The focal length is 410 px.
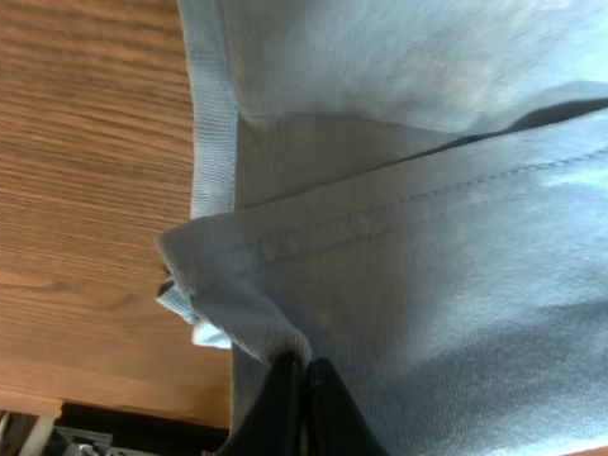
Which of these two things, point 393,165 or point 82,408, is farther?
point 82,408

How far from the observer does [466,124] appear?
0.387 ft

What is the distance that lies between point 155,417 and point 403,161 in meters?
0.344

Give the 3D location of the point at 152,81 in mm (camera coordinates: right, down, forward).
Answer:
(-44, -42, 119)

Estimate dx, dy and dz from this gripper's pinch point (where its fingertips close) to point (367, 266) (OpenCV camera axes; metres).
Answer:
(0.020, -0.022, 0.034)

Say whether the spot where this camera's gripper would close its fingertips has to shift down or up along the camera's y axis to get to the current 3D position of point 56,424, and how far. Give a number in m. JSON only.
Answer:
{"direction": "down", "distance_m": 0.138}

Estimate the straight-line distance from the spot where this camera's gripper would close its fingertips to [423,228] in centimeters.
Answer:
6.1

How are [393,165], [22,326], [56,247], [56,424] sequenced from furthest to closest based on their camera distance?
1. [56,424]
2. [22,326]
3. [56,247]
4. [393,165]

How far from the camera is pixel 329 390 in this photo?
0.073m

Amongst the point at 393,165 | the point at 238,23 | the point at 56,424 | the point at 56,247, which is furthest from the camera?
the point at 56,424

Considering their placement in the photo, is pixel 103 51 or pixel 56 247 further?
pixel 56 247

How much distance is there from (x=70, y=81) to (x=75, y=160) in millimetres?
33

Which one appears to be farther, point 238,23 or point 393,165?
point 393,165

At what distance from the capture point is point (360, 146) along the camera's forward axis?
12.2 centimetres

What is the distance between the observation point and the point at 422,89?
0.111 meters

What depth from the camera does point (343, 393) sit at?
2.87 inches

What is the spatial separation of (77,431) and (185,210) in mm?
306

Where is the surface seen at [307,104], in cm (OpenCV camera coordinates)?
(0.1, -3.5, 11.7)

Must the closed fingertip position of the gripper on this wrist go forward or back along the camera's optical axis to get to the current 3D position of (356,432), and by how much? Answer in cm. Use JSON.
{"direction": "back", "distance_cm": 3.5}

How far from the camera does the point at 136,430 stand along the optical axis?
34.5cm

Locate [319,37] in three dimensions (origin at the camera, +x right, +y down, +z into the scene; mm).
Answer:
(4, -48, 103)

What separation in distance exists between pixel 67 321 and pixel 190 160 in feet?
0.546

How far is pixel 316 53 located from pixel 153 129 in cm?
5.9

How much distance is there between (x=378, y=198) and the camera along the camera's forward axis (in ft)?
0.413

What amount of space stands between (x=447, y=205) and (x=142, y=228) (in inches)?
4.69

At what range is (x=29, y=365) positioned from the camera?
12.23 inches

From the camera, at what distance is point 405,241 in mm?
129
